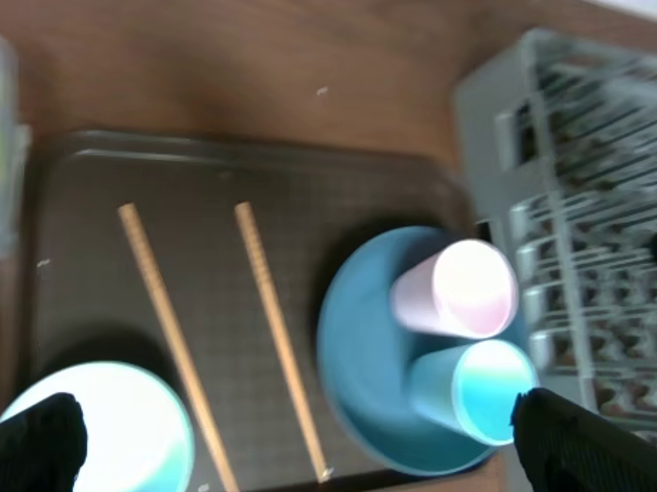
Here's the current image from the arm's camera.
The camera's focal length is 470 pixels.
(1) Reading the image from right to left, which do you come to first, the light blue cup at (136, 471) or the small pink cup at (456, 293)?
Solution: the small pink cup
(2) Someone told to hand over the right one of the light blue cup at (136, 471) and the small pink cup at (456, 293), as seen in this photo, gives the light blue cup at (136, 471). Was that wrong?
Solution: yes
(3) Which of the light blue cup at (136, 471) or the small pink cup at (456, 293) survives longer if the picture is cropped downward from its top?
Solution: the light blue cup
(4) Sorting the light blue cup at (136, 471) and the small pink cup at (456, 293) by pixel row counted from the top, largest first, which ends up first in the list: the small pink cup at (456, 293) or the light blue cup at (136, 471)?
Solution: the light blue cup
